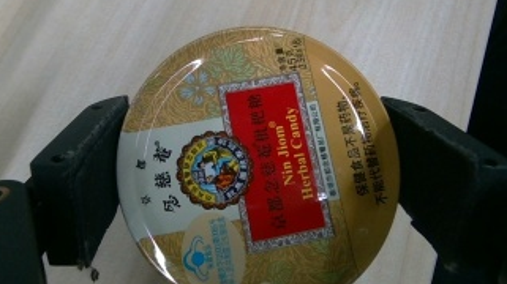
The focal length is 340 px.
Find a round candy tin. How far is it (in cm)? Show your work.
Position in the image: (258, 164)
Edge pixels: (119, 155), (397, 155)
Size in the image = 397 - 119 = 278 px
Physical size ≈ 6.5 cm
Distance from the camera = focal length × physical size / size in the image = 340 × 6.5 / 278 = 7.9 cm
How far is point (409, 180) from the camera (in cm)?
8.4
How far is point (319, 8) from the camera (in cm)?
15.3
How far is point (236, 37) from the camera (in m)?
0.082
